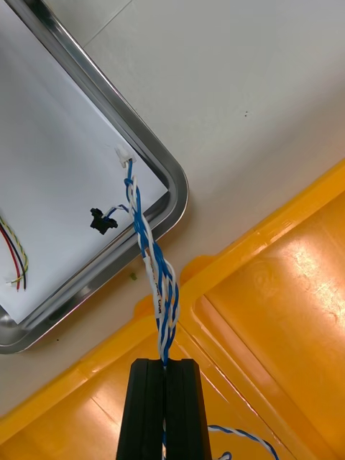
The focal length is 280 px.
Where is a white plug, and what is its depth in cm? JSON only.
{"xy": [123, 155], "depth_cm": 26.6}
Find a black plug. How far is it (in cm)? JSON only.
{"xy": [102, 224], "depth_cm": 28.0}
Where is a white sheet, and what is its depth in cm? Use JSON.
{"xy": [54, 155], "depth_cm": 26.9}
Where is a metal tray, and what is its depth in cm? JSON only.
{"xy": [41, 21], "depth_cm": 22.3}
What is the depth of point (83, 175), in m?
0.272
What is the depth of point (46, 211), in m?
0.279
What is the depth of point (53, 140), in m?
0.267
